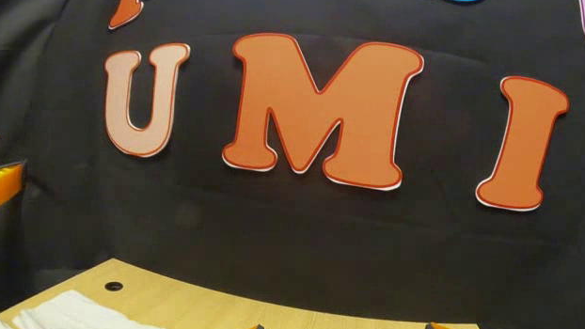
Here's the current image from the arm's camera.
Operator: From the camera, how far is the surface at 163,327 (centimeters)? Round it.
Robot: 49 centimeters
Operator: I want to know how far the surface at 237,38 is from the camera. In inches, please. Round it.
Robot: 23 inches
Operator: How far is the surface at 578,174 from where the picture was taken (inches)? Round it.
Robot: 18 inches
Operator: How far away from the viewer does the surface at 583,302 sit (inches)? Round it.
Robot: 18 inches
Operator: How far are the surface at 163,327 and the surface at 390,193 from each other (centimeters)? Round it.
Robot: 57 centimeters
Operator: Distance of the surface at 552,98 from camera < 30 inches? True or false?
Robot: true
